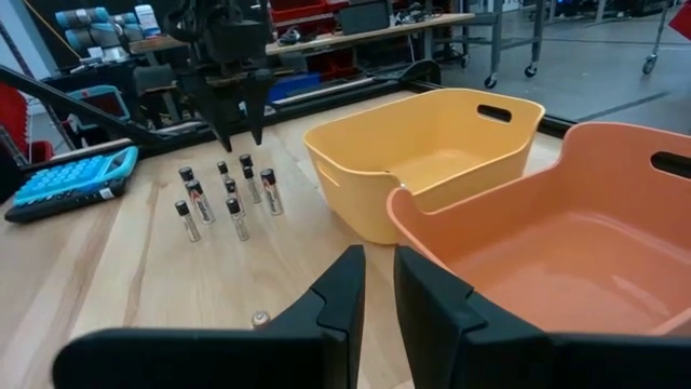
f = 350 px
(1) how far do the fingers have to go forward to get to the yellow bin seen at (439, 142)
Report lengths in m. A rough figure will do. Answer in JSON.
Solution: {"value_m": 0.32}
